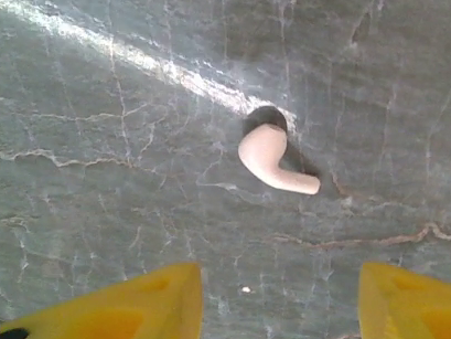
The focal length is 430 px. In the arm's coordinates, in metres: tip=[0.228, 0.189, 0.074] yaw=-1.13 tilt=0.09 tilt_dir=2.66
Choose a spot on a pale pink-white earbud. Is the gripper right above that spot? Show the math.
Pale pink-white earbud: at (260, 150)
Spot straight below the gripper: (291, 148)
Error right in the image ≈ -0.009 m
Error up in the image ≈ 0.002 m
Image right, in the arm's axes = (cos(yaw), sin(yaw)) = (cos(-1.13), sin(-1.13)) = (0.427, -0.904)
Image up, in the arm's axes = (-sin(yaw), cos(yaw)) = (0.904, 0.427)
Move = error right · image right + error up · image up = -0.009 · (0.427, -0.904) + 0.002 · (0.904, 0.427) = (-0.002, 0.009) m
Target = tip + move = (0.228, 0.189) + (-0.002, 0.009) = (0.226, 0.198) m
Length of the move = √((-0.002)² + 0.009²) = 0.009 m
Lined up (within 0.02 m)? 0.009 < 0.02, so yes
